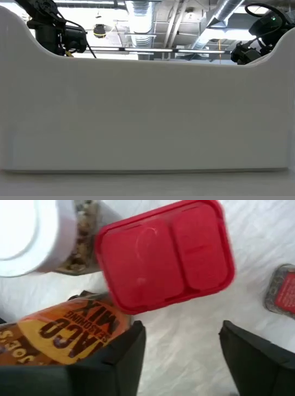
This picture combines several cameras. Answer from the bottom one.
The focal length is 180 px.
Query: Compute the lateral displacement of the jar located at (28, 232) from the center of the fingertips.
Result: Left by 0.063 metres
